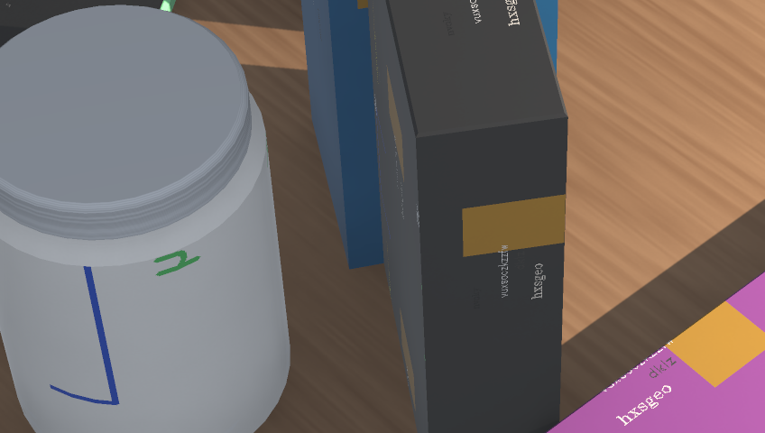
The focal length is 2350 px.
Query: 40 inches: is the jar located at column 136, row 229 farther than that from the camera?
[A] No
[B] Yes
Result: A
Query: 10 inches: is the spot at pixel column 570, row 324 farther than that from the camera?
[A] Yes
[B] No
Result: A
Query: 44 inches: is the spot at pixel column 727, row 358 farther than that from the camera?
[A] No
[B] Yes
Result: A
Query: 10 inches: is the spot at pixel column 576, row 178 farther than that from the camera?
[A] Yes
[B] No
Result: A
